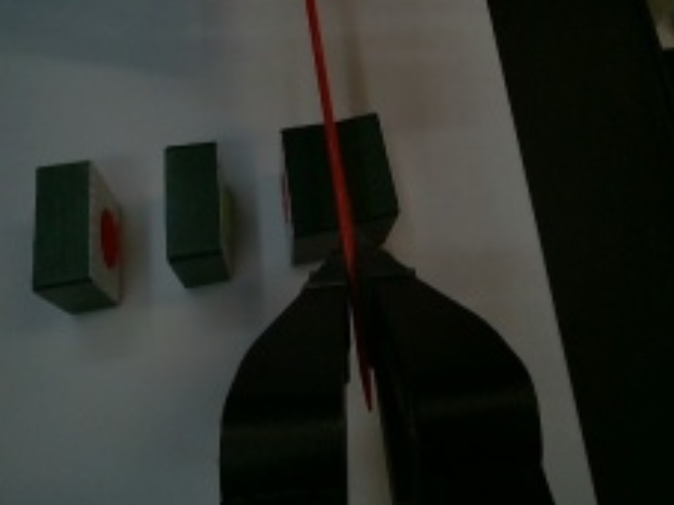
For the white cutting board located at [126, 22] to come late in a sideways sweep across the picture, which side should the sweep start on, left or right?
right
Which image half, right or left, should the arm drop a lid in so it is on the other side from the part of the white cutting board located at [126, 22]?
right
